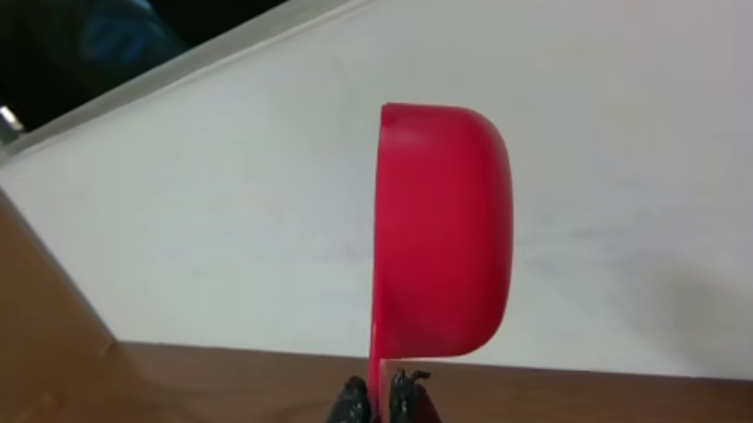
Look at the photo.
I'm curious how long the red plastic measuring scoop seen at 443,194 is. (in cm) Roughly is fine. approximately 5 centimeters
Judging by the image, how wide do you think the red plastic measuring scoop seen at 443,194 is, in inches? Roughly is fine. approximately 1 inch
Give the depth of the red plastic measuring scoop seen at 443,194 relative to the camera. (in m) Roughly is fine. approximately 0.09 meters
